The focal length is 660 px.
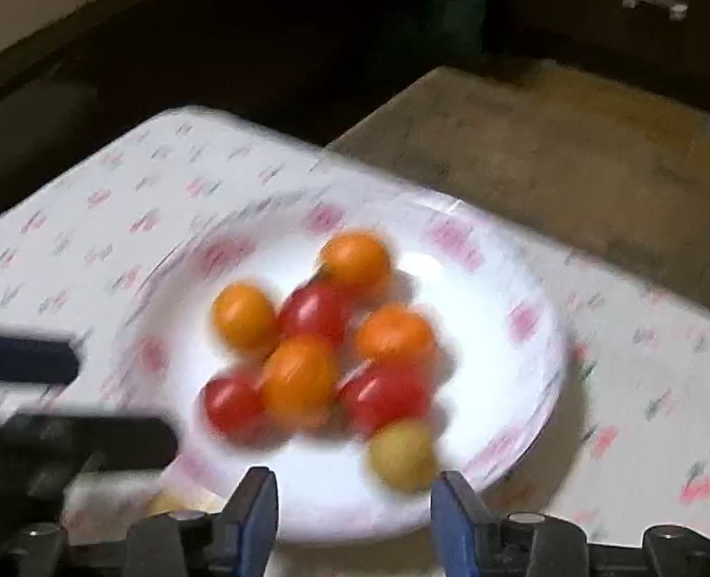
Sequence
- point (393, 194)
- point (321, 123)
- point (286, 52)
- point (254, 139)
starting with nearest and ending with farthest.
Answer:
point (393, 194)
point (254, 139)
point (286, 52)
point (321, 123)

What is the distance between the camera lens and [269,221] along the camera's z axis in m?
0.328

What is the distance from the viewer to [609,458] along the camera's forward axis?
0.250 metres

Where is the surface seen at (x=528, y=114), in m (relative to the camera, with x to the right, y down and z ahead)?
(0.124, -0.126, 0.455)

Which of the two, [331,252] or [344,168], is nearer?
[331,252]

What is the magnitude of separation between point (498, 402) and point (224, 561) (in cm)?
18.3

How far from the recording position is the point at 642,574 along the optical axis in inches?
3.22

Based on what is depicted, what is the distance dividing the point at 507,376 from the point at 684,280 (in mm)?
142

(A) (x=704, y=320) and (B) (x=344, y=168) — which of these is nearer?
(A) (x=704, y=320)

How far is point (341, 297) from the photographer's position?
0.937 ft

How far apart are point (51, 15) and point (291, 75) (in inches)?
12.06

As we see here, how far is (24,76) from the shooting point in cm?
41.5

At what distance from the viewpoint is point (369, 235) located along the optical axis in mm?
302

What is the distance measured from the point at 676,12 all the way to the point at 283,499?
89.1 cm

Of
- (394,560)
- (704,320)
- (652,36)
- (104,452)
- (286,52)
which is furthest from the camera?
(652,36)

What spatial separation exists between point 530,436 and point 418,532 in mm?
56

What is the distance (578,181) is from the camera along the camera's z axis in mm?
396

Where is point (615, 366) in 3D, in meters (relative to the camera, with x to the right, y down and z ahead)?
(0.116, 0.034, 0.278)

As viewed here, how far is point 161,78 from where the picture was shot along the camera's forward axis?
526mm

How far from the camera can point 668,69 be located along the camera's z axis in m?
0.890

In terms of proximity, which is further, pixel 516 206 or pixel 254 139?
pixel 254 139

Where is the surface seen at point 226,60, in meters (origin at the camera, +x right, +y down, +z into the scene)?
(-0.119, -0.214, 0.586)

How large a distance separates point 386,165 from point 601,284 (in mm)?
168
